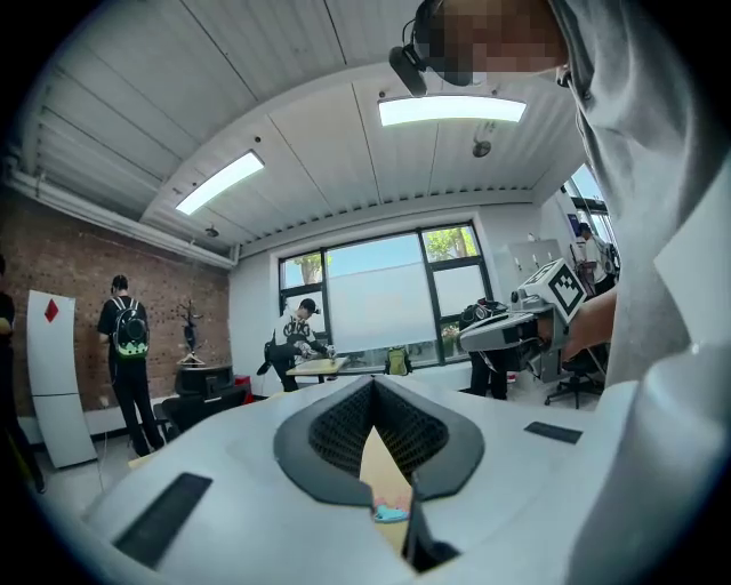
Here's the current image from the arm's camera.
pixel (270,184) further from lens than pixel (335,333)
(yes/no)
no
Work out whether pixel (339,216) or pixel (303,278) is the more distant one. Tell me briefly.
Pixel (303,278), it's more distant.
Depth reading at pixel (227,328)? Tell me briefly.
Depth: 2.81 m.
depth of pixel (428,368)
Tell me briefly.
Maybe 2.41 m.
what's the real distance pixel (227,328) to pixel (428,368)
Tell me briefly.
It's about 3.73 m.
How far is pixel (398,360) from where the picture was taken? Tell me briefly.
2.36 m or so.
